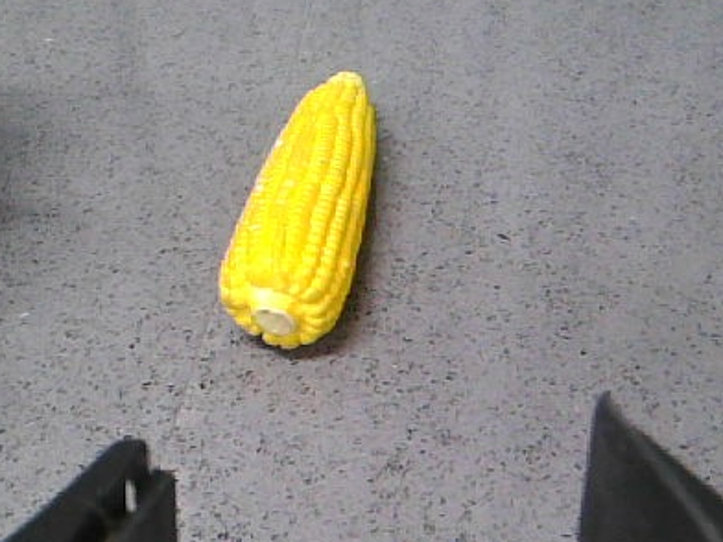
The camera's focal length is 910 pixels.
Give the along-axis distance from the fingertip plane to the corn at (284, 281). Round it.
9 in

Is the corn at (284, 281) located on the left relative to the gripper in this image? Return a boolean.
true

